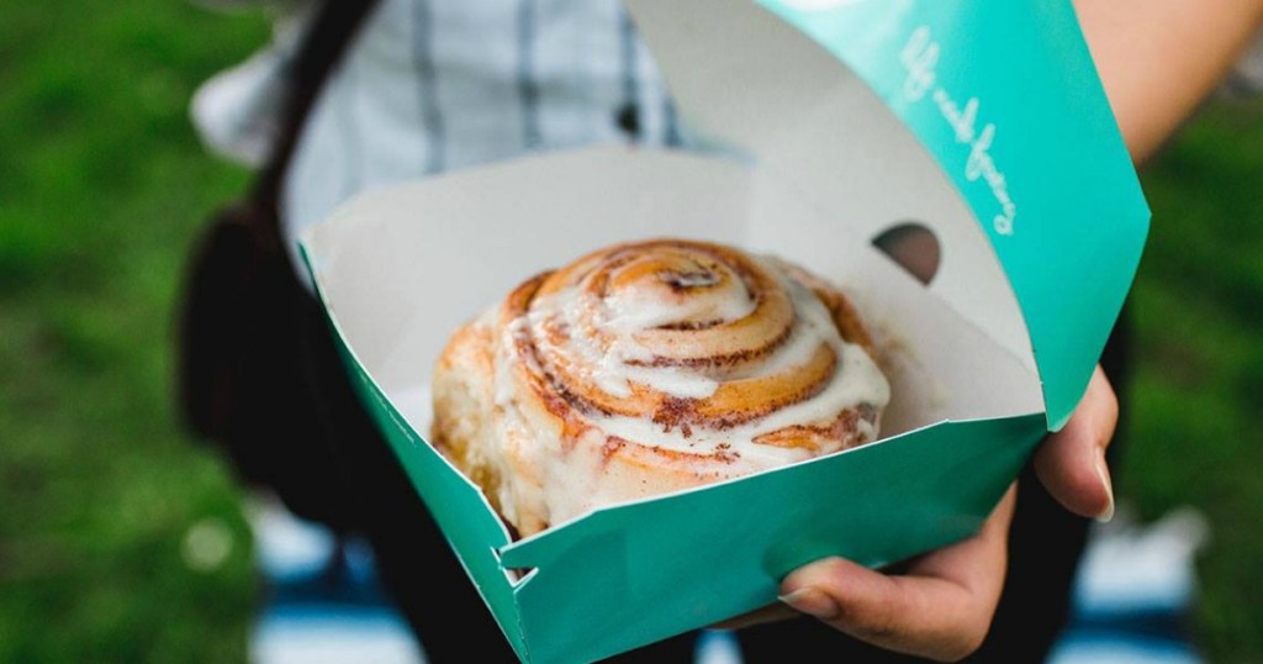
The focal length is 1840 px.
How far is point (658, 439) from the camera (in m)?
0.401
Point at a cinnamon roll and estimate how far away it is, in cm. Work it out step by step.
Location: (650, 379)
Edge pixels: (434, 417), (871, 342)
Size in the image = √((871 - 434)² + (417 - 342)²) = 443 px
True size ≈ 10.0 cm
Depth = focal length · true size / size in the image = 1840 · 10.0 / 443 = 41.5 cm
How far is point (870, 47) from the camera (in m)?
0.380
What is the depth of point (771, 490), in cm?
37.5
